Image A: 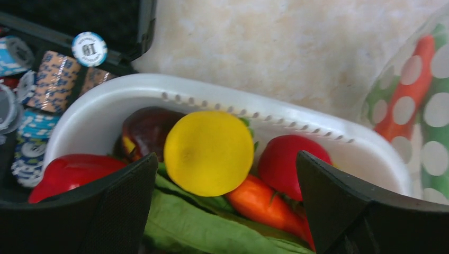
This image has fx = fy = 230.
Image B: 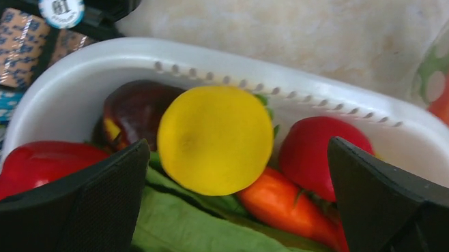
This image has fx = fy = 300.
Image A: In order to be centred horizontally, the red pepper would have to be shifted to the right.
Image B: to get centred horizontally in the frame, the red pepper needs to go right.
